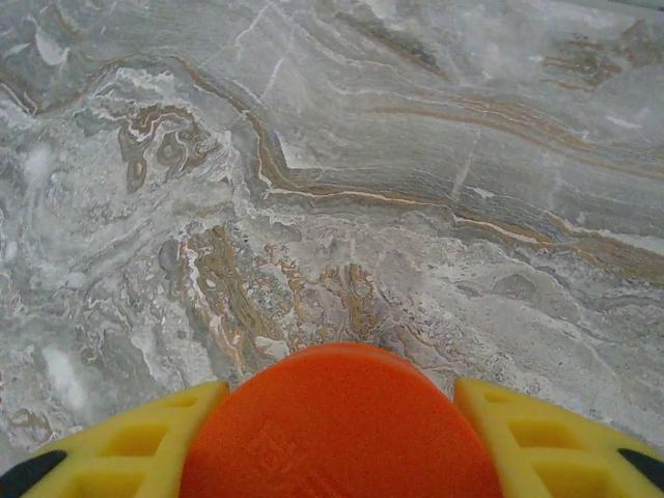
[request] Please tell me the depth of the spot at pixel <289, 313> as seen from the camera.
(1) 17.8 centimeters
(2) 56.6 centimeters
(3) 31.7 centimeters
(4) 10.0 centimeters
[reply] 1
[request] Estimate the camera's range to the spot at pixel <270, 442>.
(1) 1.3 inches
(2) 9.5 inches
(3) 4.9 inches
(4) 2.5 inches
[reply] 4
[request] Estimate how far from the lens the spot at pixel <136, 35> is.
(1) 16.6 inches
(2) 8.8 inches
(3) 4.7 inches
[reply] 2
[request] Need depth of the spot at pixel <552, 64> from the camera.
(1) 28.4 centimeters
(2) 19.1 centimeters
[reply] 2
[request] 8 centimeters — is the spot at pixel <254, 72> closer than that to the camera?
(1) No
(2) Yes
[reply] 1
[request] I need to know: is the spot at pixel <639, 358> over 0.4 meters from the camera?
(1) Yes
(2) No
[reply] 2
